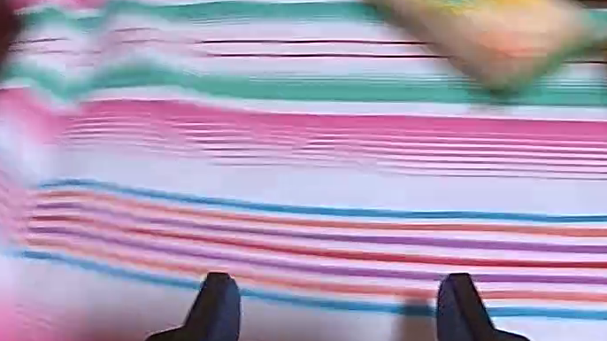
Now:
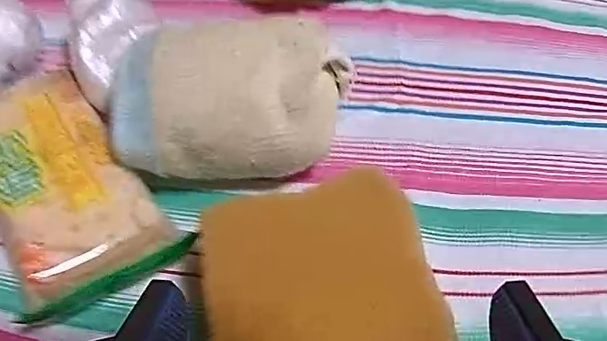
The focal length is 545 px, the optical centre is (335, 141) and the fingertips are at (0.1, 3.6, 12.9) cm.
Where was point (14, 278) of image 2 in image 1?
[454, 78]
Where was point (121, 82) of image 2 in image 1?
out of view
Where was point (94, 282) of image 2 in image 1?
[547, 61]
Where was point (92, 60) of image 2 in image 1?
out of view
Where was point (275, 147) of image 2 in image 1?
out of view
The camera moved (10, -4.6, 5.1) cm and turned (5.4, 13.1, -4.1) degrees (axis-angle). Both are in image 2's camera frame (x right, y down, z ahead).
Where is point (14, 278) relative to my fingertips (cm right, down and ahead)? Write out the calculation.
Match in image 1: (454, 78)
Lens distortion: too large to triangulate
Estimated depth ≈ 14.7 cm
Right of the camera ≈ -10.2 cm
Down from the camera ≈ 4.3 cm
From the fingertips = (right, down, depth) - fingertips = (-10.2, 4.3, 14.7) - (0.1, 3.6, 12.9) = (-10.3, 0.7, 1.8) cm
Between the fingers? no
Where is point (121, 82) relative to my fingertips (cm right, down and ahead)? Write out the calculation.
Match in image 1: out of view, so can't triangulate
Estimated depth ≈ 16.1 cm
Right of the camera ≈ -6.7 cm
Down from the camera ≈ -1.8 cm
From the fingertips = (right, down, depth) - fingertips = (-6.7, -1.8, 16.1) - (0.1, 3.6, 12.9) = (-6.8, -5.4, 3.2) cm
Between the fingers? no
